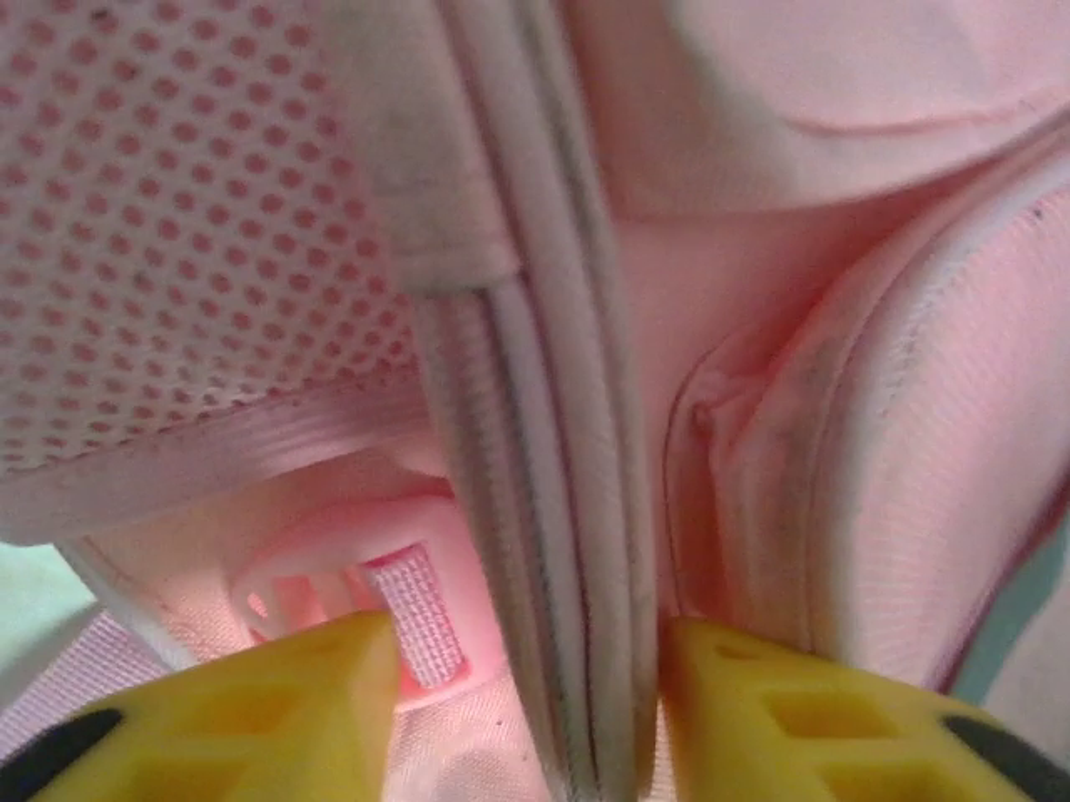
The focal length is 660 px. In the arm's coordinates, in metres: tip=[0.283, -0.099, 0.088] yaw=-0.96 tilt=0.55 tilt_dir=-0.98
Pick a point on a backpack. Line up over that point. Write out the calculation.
Backpack: at (540, 329)
Spot straight below the gripper: (529, 646)
Error right in the image ≈ -0.002 m
Error up in the image ≈ 0.049 m
Image right, in the arm's axes = (cos(yaw), sin(yaw)) = (cos(-0.96), sin(-0.96)) = (0.574, -0.819)
Image up, in the arm's axes = (-sin(yaw), cos(yaw)) = (0.819, 0.574)
Move = error right · image right + error up · image up = -0.002 · (0.574, -0.819) + 0.049 · (0.819, 0.574) = (0.039, 0.030) m
Target = tip + move = (0.283, -0.099) + (0.039, 0.030) = (0.322, -0.069) m
Distance to move = √(0.039² + 0.030²) = 0.049 m
Lined up before moving (within 0.02 m)? 0.049 ≥ 0.02, so no
